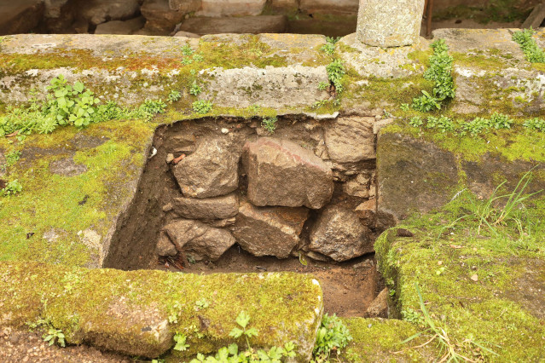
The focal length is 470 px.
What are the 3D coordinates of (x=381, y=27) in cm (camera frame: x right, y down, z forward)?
(101, -143, 436)

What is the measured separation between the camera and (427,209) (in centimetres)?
340

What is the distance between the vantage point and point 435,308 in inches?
99.2

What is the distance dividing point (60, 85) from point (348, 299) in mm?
3261

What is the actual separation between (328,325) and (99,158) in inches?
94.4

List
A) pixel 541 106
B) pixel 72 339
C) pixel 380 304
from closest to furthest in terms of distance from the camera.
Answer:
pixel 72 339 → pixel 380 304 → pixel 541 106

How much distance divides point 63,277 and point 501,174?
319 cm

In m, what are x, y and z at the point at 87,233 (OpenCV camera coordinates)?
(-1.28, 0.36, 3.23)

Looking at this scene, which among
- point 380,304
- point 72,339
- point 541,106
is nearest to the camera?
point 72,339

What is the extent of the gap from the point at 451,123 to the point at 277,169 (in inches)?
62.5

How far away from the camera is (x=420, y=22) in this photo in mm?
4422

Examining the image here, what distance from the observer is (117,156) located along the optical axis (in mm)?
3830

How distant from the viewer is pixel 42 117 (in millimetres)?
4133

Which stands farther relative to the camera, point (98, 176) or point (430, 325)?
point (98, 176)

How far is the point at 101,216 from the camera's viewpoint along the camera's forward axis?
11.0 ft

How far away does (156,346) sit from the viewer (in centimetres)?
220

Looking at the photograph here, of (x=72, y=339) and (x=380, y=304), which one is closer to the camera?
(x=72, y=339)

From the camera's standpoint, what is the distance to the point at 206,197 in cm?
457

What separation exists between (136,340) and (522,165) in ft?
10.4

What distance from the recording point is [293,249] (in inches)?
190

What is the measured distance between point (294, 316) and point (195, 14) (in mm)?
6121

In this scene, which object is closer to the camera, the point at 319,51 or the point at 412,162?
the point at 412,162

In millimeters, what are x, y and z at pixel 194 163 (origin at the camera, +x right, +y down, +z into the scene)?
(-742, -173, 4430)
